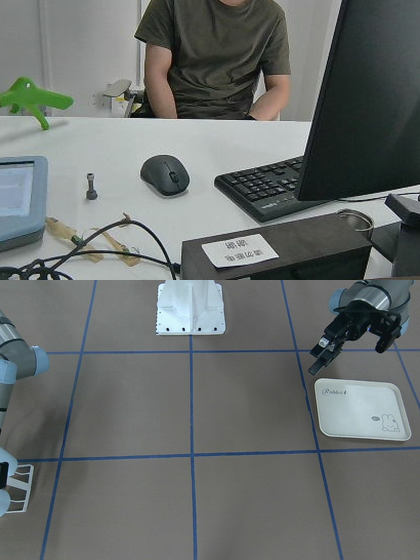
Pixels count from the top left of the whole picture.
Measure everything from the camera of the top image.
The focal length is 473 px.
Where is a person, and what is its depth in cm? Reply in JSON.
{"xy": [214, 45], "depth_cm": 154.4}
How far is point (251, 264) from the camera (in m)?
0.539
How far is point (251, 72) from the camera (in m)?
1.614
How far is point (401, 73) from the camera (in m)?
0.506
